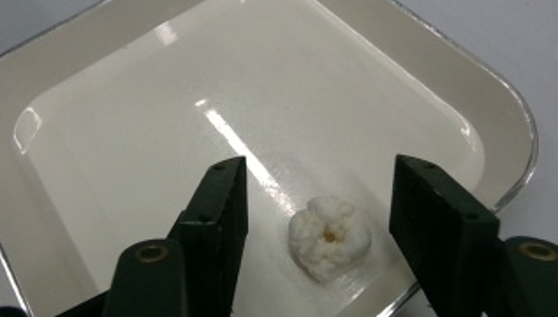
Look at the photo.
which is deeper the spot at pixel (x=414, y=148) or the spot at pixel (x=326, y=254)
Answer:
The spot at pixel (x=414, y=148).
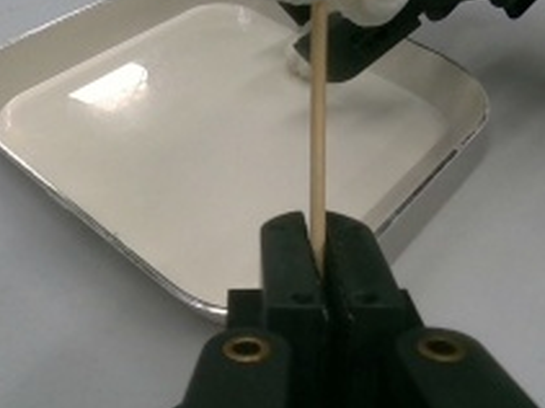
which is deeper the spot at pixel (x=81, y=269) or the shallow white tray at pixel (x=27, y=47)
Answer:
The shallow white tray at pixel (x=27, y=47).
